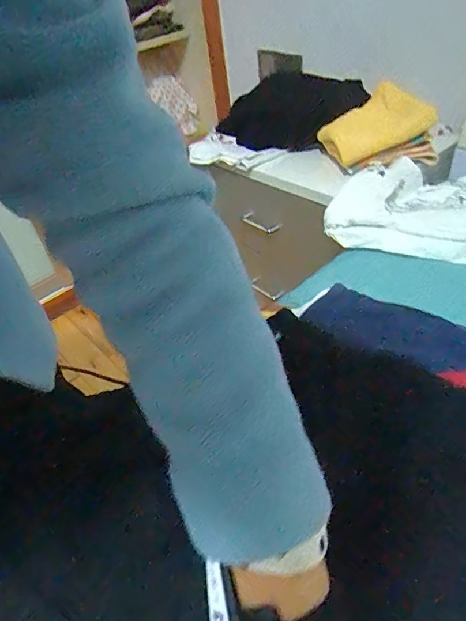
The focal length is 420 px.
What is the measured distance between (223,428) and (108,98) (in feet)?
0.51

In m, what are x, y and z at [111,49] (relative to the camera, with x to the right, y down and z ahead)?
(-0.049, -0.106, 0.169)

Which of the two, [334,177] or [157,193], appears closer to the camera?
[157,193]

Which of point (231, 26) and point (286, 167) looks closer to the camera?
point (286, 167)

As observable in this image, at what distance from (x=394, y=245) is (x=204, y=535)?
23.75 inches

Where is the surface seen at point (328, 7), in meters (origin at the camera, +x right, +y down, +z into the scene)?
(0.241, -0.767, 1.050)

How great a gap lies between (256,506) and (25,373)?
0.34 m

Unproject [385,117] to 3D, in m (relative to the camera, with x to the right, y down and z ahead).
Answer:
(0.311, -0.395, 0.849)

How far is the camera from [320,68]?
1018 millimetres

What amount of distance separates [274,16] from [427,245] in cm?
88.9

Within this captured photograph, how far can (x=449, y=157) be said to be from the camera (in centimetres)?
97.1

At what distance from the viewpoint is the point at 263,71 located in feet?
4.25

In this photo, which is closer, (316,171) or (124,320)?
(124,320)

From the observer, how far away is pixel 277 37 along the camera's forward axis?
1.18m

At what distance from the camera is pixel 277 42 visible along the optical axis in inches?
46.47

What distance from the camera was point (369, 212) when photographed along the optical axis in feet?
2.62

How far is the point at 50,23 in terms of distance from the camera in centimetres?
17.4

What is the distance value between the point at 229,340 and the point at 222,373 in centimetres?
1.6

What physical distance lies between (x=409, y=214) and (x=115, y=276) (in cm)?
66.2

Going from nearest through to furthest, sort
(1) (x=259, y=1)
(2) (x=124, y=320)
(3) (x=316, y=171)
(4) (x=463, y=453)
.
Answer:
(2) (x=124, y=320), (4) (x=463, y=453), (3) (x=316, y=171), (1) (x=259, y=1)

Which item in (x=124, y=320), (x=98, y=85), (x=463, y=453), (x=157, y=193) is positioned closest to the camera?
(x=98, y=85)

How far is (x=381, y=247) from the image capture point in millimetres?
689

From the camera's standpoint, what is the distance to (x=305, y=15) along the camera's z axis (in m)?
1.09
